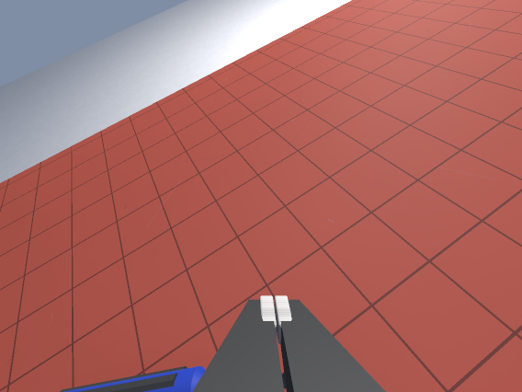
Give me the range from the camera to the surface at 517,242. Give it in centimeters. 11.5 centimeters.
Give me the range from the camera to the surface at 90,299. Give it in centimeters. 14.9 centimeters.
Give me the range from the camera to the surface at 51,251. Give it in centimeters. 17.9 centimeters.
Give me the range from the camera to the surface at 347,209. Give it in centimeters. 14.4 centimeters.
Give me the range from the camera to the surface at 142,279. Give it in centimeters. 14.8 centimeters.
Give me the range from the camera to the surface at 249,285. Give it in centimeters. 13.2 centimeters.
